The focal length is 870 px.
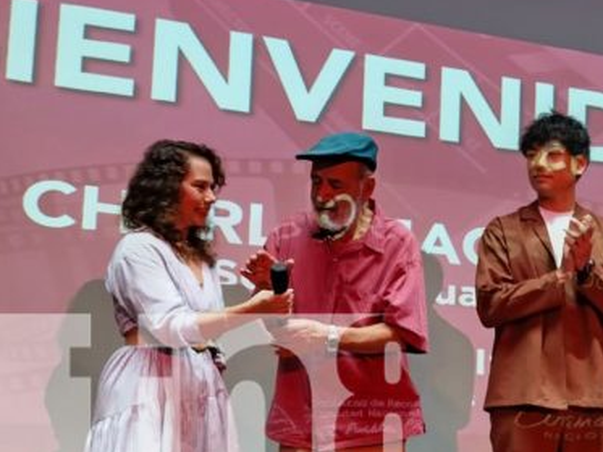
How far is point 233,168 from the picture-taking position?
3533 mm

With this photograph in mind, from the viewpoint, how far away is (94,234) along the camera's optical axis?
3.40 metres

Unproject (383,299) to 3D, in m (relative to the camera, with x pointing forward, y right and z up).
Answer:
(2.07, 0.20, -0.18)

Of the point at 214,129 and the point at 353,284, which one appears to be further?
the point at 214,129

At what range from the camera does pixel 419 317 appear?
2.06 m

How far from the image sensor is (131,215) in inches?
83.5

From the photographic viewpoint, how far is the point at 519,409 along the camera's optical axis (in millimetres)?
2209

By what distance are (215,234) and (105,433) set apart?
1515 mm

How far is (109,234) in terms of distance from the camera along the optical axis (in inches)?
134

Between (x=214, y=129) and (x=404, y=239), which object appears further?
(x=214, y=129)

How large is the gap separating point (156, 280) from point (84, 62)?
68.6 inches

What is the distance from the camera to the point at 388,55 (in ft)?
12.2

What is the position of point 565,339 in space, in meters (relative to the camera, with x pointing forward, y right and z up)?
(2.23, 0.70, -0.30)

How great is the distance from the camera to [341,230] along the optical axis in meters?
2.12

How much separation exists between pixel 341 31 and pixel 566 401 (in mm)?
2048

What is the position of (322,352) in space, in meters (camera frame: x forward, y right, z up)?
(2.03, 0.05, -0.30)

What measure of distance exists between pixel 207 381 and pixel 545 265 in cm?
95

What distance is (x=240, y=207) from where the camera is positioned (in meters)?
3.51

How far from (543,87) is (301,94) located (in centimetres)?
111

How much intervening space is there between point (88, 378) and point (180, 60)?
50.3 inches
